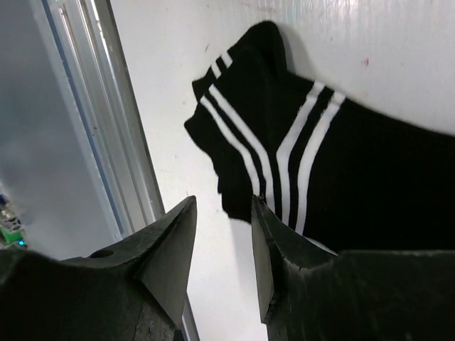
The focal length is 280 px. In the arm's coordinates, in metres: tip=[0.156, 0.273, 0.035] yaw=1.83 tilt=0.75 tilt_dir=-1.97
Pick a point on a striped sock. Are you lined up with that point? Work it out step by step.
Striped sock: pixel (320, 177)
Spot straight below the gripper: (244, 189)
Offset right in the picture: about 0.042 m
Offset up in the picture: about 0.018 m
Picture right, in the arm's axes = (cos(yaw), sin(yaw)) = (cos(1.83), sin(1.83)) = (-0.256, 0.967)
Picture up, in the arm's axes = (-sin(yaw), cos(yaw)) = (-0.967, -0.256)
Move = offset right * picture right + offset up * picture up = 0.042 * (-0.256, 0.967) + 0.018 * (-0.967, -0.256) = (-0.028, 0.036) m
Goal = tip + move = (0.156, 0.273) + (-0.028, 0.036) = (0.128, 0.309) m
Distance to move = sqrt((-0.028)^2 + 0.036^2) = 0.046 m
Lined up (within 0.02 m)? 0.046 >= 0.02, so no
